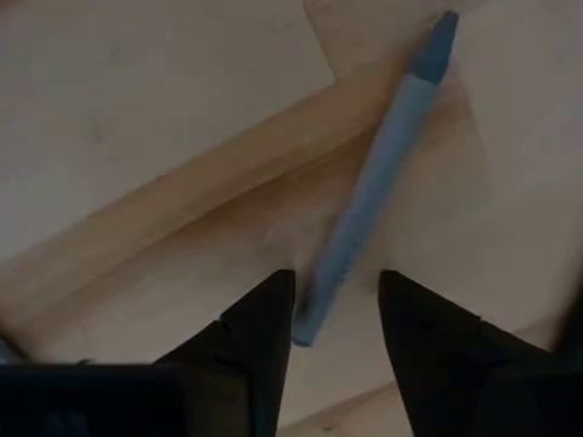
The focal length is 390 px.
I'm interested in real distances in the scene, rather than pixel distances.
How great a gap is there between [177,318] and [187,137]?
51 mm

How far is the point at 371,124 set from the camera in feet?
0.288

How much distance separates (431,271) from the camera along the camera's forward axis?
0.347 ft

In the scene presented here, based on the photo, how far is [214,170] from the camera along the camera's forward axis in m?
0.092

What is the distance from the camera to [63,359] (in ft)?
0.378

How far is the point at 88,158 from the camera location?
89 mm

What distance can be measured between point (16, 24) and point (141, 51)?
2.4 centimetres

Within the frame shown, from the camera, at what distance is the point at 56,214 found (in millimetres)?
95

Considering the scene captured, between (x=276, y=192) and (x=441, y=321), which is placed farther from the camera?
(x=276, y=192)

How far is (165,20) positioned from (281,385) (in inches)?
3.30

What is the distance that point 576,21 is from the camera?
0.080 metres

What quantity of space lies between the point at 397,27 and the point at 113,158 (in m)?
0.068

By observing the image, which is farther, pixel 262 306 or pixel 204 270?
pixel 204 270

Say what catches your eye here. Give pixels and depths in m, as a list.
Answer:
- grey crayon [380,182]: 0.094 m

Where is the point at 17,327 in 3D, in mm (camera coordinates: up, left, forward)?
(-30, 75, 110)

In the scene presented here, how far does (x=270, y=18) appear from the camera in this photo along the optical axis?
78 millimetres

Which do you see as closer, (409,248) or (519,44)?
(519,44)

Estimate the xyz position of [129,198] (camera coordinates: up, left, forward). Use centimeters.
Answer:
(0.5, 3.8, 9.4)
